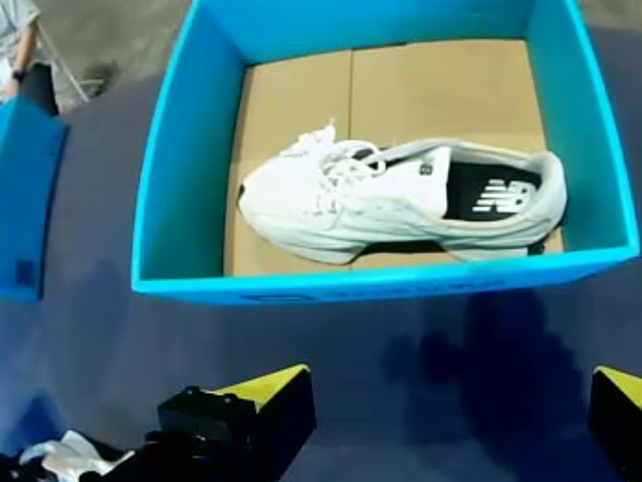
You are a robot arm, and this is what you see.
Quick one: depth of the shoebox located at column 392, row 283?
24.6 centimetres
Need depth of the point at column 388, row 115 from the camera.
40.2 centimetres
By what amount is the point at column 122, row 270 deeper than the point at column 336, row 30?
7.6 centimetres
What's the straight distance from the shoebox located at column 392, row 283 over to the point at column 388, row 115?
22.6 centimetres
